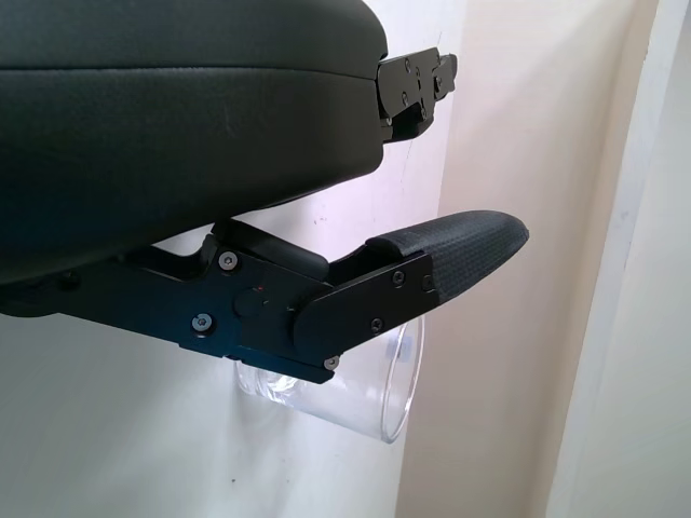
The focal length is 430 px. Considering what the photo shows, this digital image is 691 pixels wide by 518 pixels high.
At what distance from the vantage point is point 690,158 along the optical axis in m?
0.518

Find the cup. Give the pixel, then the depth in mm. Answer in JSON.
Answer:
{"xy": [380, 391], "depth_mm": 199}

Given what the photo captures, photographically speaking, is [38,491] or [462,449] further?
[462,449]

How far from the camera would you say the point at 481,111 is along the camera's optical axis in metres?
0.588

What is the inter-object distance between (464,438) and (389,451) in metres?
0.158

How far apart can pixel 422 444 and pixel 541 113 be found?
0.511 m

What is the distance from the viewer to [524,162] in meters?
0.575

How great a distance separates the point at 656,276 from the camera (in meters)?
0.541

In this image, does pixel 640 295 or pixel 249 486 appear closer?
pixel 249 486

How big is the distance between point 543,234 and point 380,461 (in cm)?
36.3

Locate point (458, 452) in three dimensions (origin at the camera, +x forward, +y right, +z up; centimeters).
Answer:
(63.7, 17.2, -29.7)

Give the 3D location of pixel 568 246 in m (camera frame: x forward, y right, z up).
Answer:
(0.560, 0.298, 0.013)

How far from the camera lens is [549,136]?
56.1 centimetres

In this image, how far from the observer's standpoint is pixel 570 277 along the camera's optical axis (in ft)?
1.845

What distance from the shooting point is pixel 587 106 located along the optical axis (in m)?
0.541

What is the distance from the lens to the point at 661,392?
556mm

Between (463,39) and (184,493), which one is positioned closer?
(184,493)

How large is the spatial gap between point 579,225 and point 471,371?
0.253 metres
